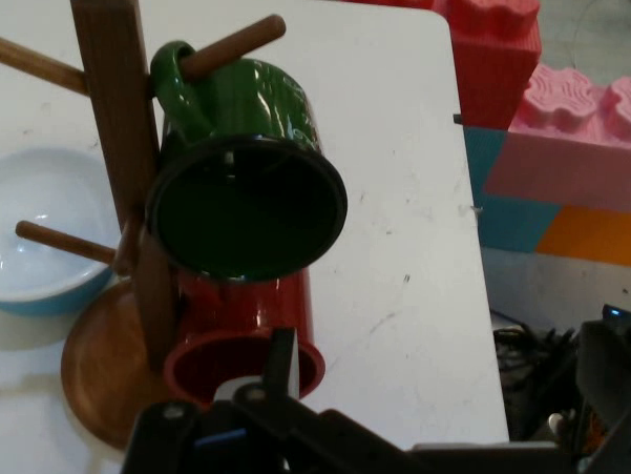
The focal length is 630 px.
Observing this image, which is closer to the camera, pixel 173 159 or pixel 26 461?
pixel 173 159

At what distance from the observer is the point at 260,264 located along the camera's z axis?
313 mm

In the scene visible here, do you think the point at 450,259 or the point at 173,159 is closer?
the point at 173,159

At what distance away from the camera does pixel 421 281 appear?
545mm

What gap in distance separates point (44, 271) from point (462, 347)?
339 millimetres

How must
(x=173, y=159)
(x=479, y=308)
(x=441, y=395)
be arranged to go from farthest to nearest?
(x=479, y=308), (x=441, y=395), (x=173, y=159)

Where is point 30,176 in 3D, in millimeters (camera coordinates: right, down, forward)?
(-231, -50, 522)

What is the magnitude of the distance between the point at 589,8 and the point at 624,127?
1.058 meters

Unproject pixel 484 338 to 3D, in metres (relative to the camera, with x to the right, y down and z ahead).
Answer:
(0.137, 0.083, 0.516)

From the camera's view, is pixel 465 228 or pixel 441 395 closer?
pixel 441 395

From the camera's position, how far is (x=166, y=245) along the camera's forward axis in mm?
290

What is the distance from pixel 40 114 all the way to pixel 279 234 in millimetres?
410

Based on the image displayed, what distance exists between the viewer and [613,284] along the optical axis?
1.310 meters

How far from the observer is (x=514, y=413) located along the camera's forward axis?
0.932 meters

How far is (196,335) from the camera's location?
14.18 inches

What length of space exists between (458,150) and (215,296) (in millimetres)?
361

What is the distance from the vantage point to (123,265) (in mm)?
256

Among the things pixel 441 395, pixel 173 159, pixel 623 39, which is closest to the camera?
pixel 173 159

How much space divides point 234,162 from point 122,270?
0.110m

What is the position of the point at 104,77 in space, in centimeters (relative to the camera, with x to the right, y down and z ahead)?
(-8.1, -6.2, 24.7)

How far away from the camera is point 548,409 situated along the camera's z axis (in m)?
0.903

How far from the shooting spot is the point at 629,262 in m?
1.320

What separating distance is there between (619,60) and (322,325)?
1.619m
